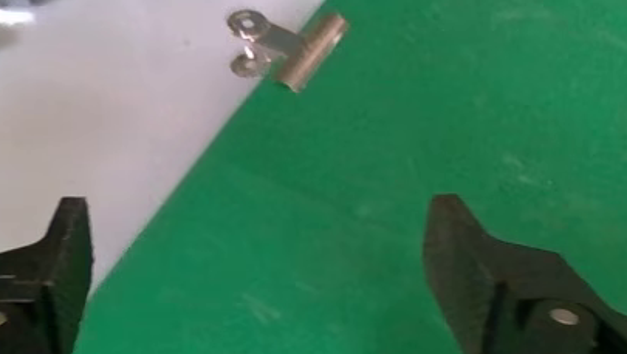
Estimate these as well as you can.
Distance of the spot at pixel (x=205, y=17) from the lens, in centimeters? 65.2 cm
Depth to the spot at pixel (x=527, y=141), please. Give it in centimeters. 37.0 cm
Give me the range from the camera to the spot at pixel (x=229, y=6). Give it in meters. 0.665 m
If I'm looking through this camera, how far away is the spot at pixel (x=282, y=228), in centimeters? 32.2 cm
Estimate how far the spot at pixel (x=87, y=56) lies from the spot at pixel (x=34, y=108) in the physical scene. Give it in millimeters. 76 mm
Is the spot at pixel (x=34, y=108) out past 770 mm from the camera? no
